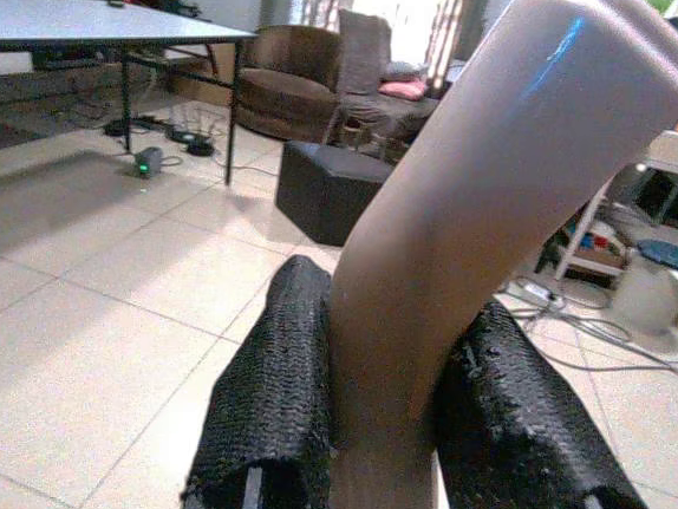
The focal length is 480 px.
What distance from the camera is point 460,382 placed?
0.222 feet

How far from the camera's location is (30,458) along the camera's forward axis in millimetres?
864

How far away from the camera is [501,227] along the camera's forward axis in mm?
63

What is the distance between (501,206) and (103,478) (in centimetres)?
100.3

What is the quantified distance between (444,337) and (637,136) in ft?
0.124

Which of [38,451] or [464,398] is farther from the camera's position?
[38,451]

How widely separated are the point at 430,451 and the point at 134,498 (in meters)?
0.941

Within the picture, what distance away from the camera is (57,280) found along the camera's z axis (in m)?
1.287

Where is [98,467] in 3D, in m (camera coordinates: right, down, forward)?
(-0.443, 0.392, 0.877)

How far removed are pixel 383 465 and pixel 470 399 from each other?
0.84 inches

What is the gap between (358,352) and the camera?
7.1 centimetres

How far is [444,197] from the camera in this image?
0.063 m

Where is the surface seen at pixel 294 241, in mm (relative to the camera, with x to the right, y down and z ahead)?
(-162, -47, 1735)

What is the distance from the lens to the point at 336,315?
74 millimetres

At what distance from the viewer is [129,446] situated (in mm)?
920

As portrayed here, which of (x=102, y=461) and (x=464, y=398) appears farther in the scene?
(x=102, y=461)

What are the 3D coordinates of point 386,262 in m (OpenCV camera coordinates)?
(0.007, 0.001, 0.066)

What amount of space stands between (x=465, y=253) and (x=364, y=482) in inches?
1.63

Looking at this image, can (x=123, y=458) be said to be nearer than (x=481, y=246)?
No

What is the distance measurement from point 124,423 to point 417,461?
103.3 cm

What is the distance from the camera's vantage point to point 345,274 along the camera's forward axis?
74 millimetres
